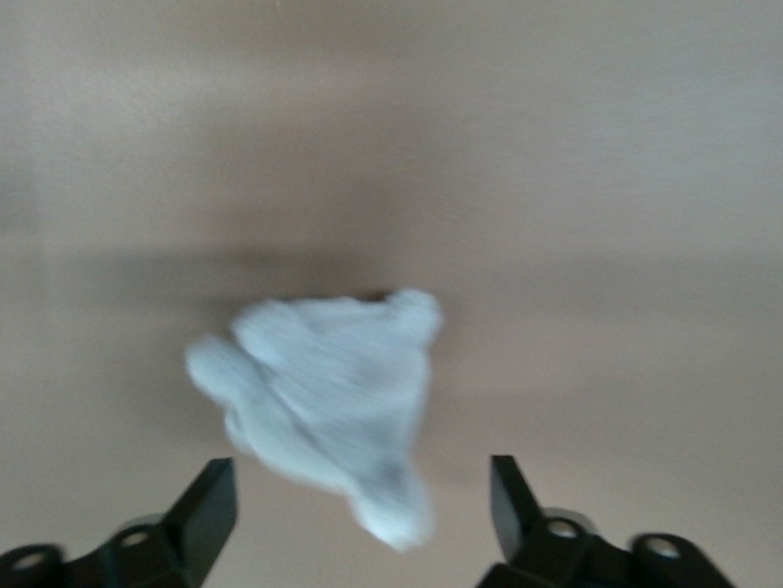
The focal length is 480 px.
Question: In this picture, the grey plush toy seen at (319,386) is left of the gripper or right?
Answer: Left, that's it.

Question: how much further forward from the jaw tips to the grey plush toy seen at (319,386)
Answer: 68mm forward.

